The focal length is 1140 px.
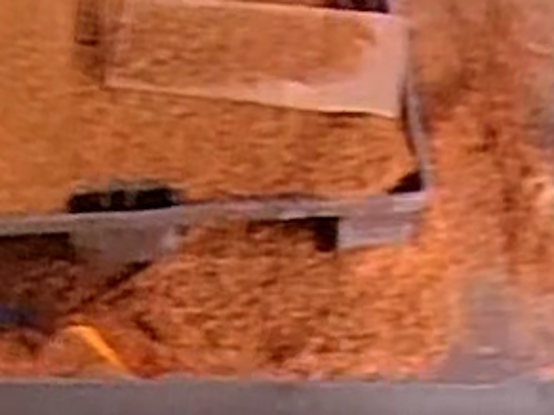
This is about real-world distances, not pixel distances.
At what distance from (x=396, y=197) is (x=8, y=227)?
51.1cm

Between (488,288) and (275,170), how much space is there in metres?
0.35

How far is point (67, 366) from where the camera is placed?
4.754 ft

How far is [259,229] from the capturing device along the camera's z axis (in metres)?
1.61

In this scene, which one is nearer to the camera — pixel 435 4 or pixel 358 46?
pixel 358 46

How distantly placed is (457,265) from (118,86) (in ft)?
1.75

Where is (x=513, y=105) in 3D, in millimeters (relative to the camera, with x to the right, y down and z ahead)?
(359, -157, 1780)

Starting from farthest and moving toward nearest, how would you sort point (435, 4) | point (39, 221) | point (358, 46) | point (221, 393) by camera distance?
point (435, 4) → point (358, 46) → point (39, 221) → point (221, 393)

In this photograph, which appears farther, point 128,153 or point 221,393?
point 128,153

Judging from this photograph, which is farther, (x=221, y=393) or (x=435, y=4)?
(x=435, y=4)

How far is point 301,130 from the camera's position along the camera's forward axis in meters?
1.54

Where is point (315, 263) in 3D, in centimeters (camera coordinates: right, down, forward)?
(5.2, 7.8, 162.4)

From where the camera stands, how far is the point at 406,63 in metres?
1.75

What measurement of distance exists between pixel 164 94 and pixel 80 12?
0.683 ft

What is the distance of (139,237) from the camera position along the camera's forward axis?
5.008ft

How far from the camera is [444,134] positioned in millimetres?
1702

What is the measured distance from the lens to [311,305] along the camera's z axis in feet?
5.21

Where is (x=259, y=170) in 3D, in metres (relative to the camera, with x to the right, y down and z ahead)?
(-0.023, -0.049, 1.502)

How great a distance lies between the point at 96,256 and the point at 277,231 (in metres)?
0.26

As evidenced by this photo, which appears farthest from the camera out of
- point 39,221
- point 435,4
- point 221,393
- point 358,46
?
point 435,4

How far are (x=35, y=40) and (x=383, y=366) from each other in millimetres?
666

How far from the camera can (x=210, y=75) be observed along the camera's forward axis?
1.60 m

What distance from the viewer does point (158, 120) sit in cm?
155.1
